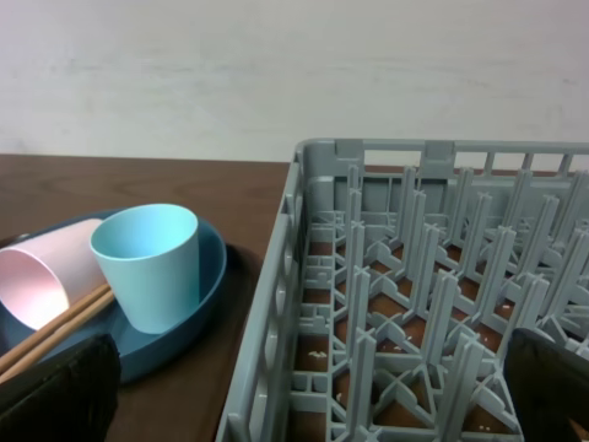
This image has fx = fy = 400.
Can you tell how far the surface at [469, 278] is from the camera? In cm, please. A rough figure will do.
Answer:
Approximately 35 cm.
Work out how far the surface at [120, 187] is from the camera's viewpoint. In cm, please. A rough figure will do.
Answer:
Approximately 56 cm.
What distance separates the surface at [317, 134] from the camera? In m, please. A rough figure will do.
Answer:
Approximately 0.59 m.
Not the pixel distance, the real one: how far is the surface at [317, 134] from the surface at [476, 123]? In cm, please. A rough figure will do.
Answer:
Approximately 23 cm.
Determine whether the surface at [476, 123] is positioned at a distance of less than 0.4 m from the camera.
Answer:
No.
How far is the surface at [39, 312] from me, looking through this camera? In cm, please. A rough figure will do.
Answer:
Approximately 32 cm.
